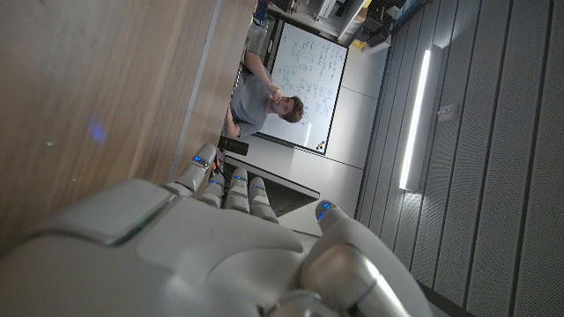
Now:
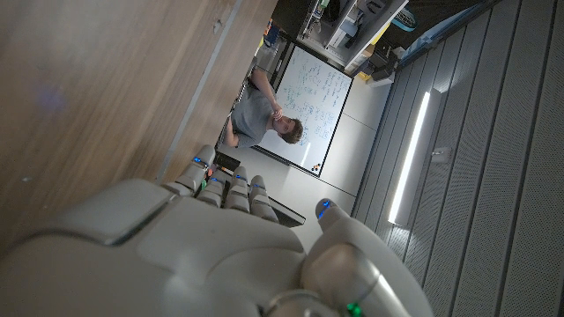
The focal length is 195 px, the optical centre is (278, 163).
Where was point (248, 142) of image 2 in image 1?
[249, 129]
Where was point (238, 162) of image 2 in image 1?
[247, 145]
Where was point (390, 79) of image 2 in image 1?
[387, 43]
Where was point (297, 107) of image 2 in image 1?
[294, 87]
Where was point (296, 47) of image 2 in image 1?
[285, 24]
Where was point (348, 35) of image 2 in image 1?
[338, 2]
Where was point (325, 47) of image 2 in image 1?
[315, 19]
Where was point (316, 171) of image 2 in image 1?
[321, 149]
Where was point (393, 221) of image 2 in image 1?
[404, 187]
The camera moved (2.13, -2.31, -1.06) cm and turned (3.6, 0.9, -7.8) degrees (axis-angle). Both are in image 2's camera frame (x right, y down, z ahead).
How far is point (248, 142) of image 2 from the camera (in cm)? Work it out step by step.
Same point in image 1: (249, 129)
Lens distortion: small
With the camera's turn undone = (249, 129) rotated by (-3.6, -0.9, 7.8) degrees = (250, 138)
Parallax in y = 138 - 142 = -4 px, too small to triangulate
Estimated depth ~ 169.9 cm
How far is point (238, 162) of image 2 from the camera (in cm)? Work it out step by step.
Same point in image 1: (247, 145)
Lens distortion: small
With the camera's turn undone = (247, 145) rotated by (-3.6, -0.9, 7.8) degrees = (246, 153)
Parallax in y = 153 - 162 = -9 px, too small to triangulate
Estimated depth ~ 57.8 cm
